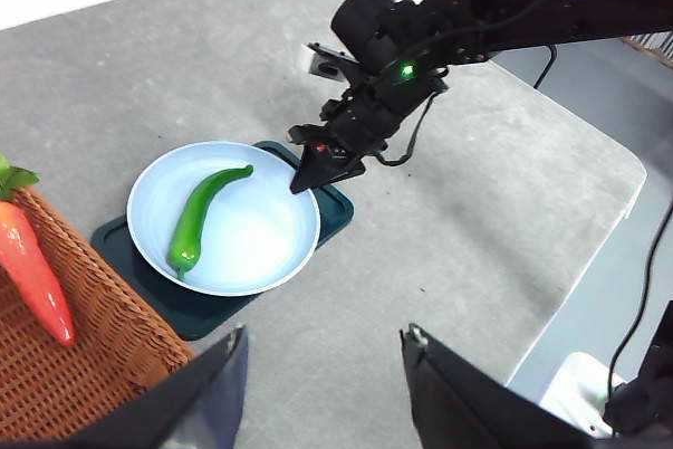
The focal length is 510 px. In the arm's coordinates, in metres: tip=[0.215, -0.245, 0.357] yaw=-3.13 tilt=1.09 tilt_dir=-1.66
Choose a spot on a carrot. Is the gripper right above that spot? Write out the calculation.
Carrot: pixel (2, 227)
Where the gripper would land: below the image
Offset right in the image ~ -0.231 m
Offset up in the image ~ 0.235 m
Image right, in the arm's axes = (cos(yaw), sin(yaw)) = (cos(-3.13), sin(-3.13)) = (-1.000, -0.012)
Image up, in the arm's axes = (-sin(yaw), cos(yaw)) = (0.012, -1.000)
Move = offset right * image right + offset up * image up = -0.231 * (-1.000, -0.012) + 0.235 * (0.012, -1.000) = (0.234, -0.232) m
Target = tip + move = (0.215, -0.245) + (0.234, -0.232) = (0.449, -0.477) m
Distance to move = sqrt(0.234**2 + (-0.232)**2) = 0.330 m
Lined up (within 0.02 m)? 0.330 >= 0.02, so no
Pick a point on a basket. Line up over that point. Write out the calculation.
Basket: pixel (30, 387)
Where the gripper would land: below the image
Offset right in the image ~ -0.185 m
Offset up in the image ~ 0.125 m
Image right, in the arm's axes = (cos(yaw), sin(yaw)) = (cos(-3.13), sin(-3.13)) = (-1.000, -0.012)
Image up, in the arm's axes = (-sin(yaw), cos(yaw)) = (0.012, -1.000)
Move = offset right * image right + offset up * image up = -0.185 * (-1.000, -0.012) + 0.125 * (0.012, -1.000) = (0.186, -0.123) m
Target = tip + move = (0.215, -0.245) + (0.186, -0.123) = (0.401, -0.368) m
Distance to move = sqrt(0.186**2 + (-0.123)**2) = 0.223 m
Already lined up (within 0.02 m)? 0.223 >= 0.02, so no
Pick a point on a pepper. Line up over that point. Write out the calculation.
Pepper: pixel (183, 252)
Where the gripper would land: below the image
Offset right in the image ~ -0.089 m
Offset up in the image ~ 0.268 m
Image right, in the arm's axes = (cos(yaw), sin(yaw)) = (cos(-3.13), sin(-3.13)) = (-1.000, -0.012)
Image up, in the arm's axes = (-sin(yaw), cos(yaw)) = (0.012, -1.000)
Move = offset right * image right + offset up * image up = -0.089 * (-1.000, -0.012) + 0.268 * (0.012, -1.000) = (0.092, -0.267) m
Target = tip + move = (0.215, -0.245) + (0.092, -0.267) = (0.307, -0.512) m
Distance to move = sqrt(0.092**2 + (-0.267)**2) = 0.282 m
Already lined up (within 0.02 m)? 0.282 >= 0.02, so no
